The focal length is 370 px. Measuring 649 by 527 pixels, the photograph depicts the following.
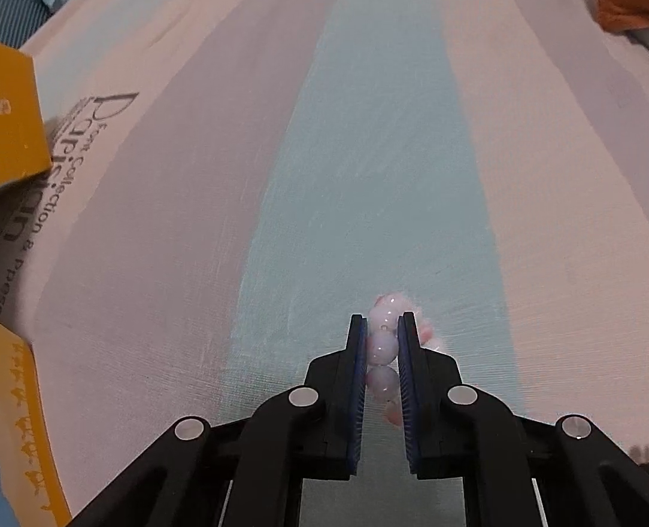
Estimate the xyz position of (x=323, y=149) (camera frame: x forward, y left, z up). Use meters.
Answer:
(0.260, 0.002, 0.083)

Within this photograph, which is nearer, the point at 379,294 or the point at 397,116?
the point at 379,294

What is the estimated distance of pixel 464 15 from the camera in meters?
0.392

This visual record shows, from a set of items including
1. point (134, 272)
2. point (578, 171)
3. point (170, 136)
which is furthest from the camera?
point (170, 136)

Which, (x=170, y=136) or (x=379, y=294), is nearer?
(x=379, y=294)

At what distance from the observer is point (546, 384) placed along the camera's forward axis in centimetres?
15.9

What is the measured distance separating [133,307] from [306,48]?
12.17 inches

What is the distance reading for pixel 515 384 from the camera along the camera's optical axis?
16.2 centimetres

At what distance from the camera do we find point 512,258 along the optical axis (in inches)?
7.95

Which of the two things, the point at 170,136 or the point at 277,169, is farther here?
the point at 170,136

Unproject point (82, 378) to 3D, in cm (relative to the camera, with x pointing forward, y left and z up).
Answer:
(17.5, 14.4, -6.8)

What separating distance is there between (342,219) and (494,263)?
9.6 centimetres

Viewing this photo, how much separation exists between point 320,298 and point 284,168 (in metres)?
0.103

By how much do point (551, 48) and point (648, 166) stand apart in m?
0.230

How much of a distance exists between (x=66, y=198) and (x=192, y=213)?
13.5 cm

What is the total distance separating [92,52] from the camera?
0.408 m

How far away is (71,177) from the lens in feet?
0.874

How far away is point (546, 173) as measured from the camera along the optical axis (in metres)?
0.240

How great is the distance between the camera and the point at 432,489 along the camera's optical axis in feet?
0.458

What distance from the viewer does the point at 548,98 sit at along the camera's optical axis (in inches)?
11.63

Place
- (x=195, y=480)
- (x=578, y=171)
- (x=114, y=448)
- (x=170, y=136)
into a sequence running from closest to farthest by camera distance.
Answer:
(x=195, y=480), (x=114, y=448), (x=578, y=171), (x=170, y=136)

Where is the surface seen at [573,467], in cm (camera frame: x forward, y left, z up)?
(4.7, -4.2, -3.8)

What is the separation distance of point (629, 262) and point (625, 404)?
10.5cm
